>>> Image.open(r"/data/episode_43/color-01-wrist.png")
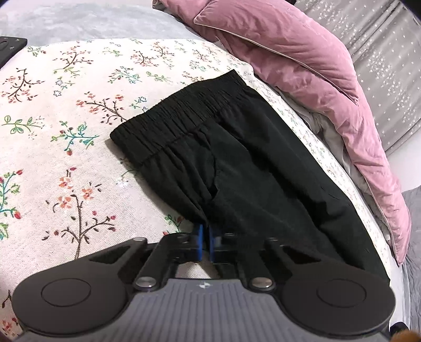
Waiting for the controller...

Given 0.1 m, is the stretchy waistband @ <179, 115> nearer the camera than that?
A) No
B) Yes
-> A
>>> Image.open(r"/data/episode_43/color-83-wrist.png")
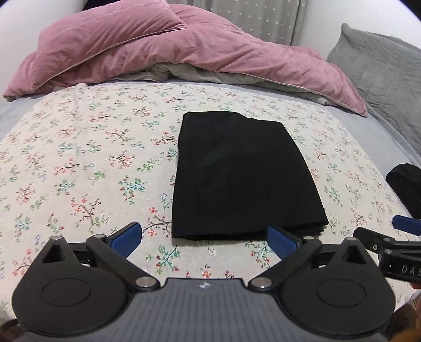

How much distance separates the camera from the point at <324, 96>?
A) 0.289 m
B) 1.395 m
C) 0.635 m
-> C
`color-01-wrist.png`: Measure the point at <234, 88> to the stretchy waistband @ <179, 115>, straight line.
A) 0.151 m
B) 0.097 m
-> A
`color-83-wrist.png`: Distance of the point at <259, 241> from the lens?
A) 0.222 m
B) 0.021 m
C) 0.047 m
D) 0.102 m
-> A
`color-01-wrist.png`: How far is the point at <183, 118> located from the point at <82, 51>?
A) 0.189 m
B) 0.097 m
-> A
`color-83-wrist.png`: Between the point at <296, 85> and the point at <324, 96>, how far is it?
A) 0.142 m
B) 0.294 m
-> A
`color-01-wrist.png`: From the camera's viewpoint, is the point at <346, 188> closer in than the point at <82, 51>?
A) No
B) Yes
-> A
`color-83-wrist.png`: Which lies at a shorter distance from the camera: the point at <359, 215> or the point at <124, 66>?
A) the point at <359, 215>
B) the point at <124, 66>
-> A
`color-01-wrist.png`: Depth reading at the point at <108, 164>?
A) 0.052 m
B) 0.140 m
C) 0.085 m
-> B
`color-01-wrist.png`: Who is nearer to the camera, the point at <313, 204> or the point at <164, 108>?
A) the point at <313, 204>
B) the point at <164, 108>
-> B
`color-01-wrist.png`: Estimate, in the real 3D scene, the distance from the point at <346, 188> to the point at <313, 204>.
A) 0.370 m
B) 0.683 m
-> A
